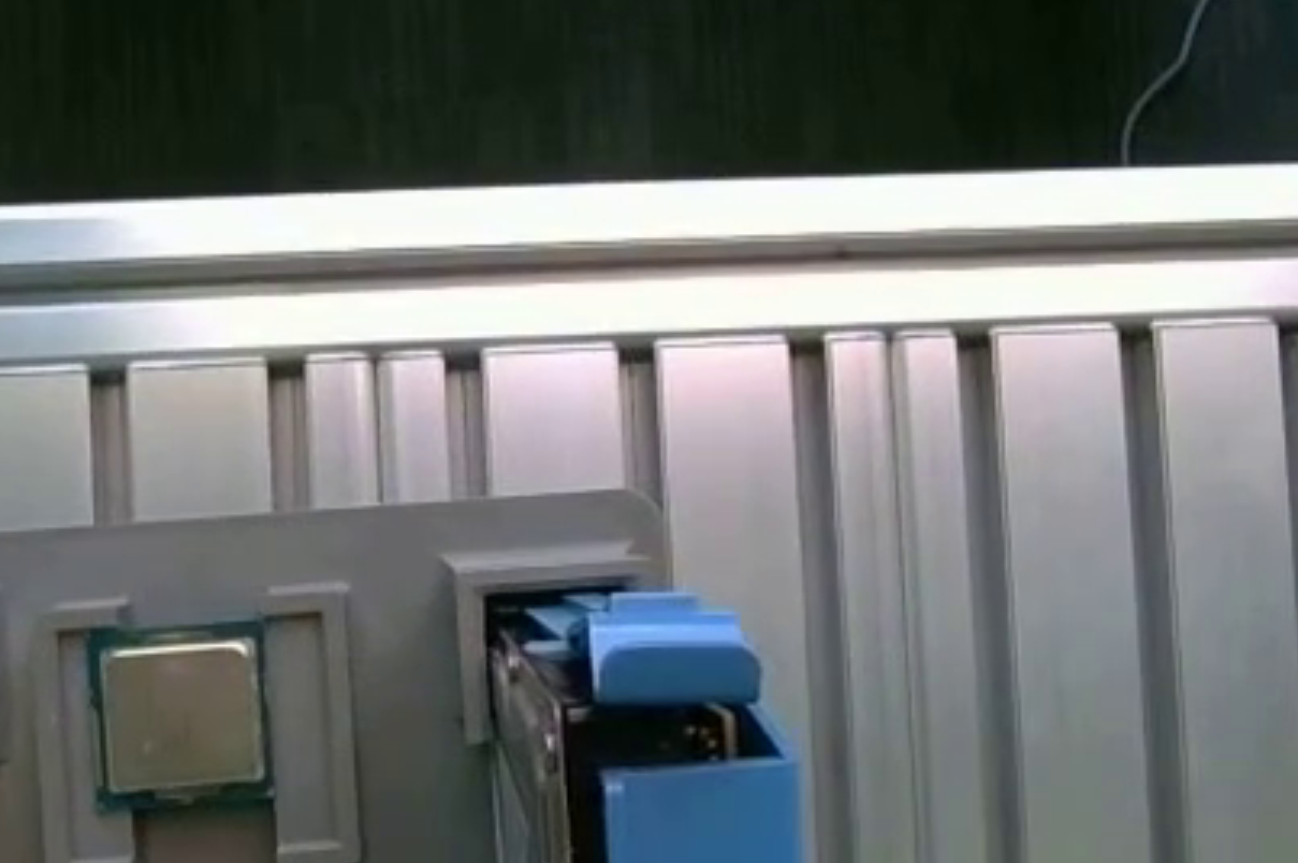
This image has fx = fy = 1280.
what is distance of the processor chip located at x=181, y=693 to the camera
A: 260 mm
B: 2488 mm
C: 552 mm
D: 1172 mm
A
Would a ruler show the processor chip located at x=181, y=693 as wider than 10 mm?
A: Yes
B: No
A
